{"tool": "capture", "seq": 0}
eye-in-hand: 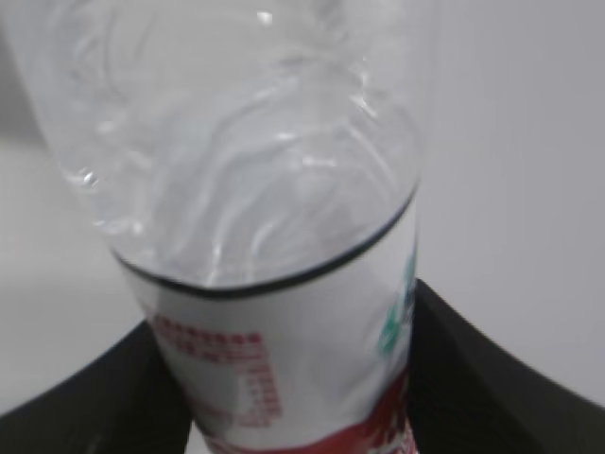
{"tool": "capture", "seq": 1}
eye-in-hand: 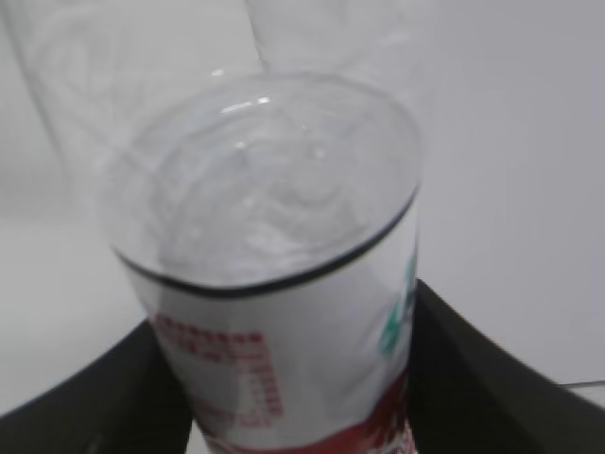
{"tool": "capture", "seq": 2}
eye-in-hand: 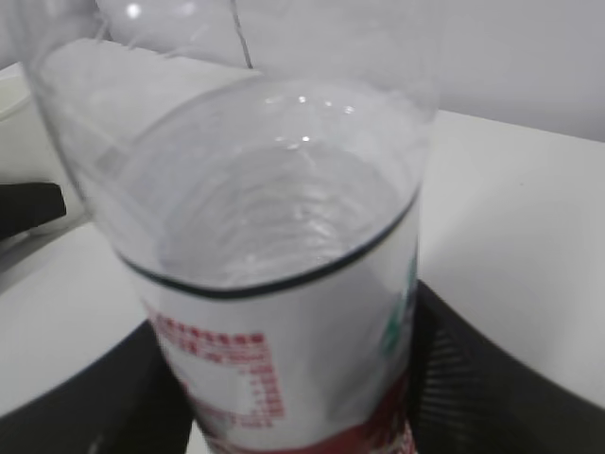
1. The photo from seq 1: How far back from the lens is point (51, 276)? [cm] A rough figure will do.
25cm
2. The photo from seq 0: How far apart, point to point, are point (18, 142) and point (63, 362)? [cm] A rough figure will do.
10cm
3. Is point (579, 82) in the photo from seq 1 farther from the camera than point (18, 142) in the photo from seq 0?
yes
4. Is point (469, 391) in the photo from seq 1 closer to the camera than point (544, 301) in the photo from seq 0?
yes
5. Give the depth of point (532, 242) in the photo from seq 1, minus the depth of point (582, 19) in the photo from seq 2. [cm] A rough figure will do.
5cm
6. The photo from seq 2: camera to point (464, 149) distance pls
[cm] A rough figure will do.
29cm
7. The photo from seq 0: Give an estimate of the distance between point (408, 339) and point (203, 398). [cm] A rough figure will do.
4cm
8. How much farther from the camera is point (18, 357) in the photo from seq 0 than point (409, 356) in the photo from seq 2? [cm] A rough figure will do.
10cm
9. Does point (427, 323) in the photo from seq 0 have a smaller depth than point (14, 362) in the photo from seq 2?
yes
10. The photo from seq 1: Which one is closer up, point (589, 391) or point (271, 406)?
point (271, 406)
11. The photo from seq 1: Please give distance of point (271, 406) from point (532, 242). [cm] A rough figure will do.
27cm
